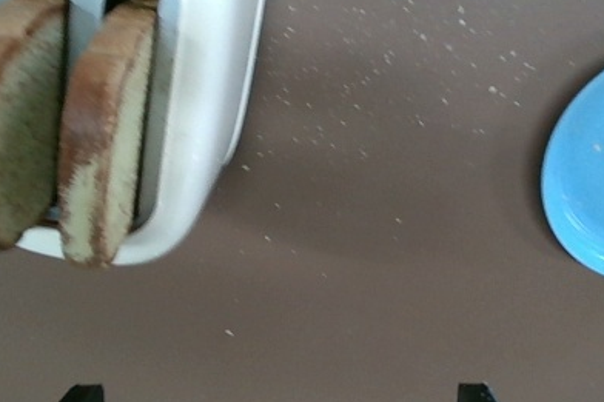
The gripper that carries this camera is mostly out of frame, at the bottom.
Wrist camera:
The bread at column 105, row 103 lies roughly 5 in from the fingertips.
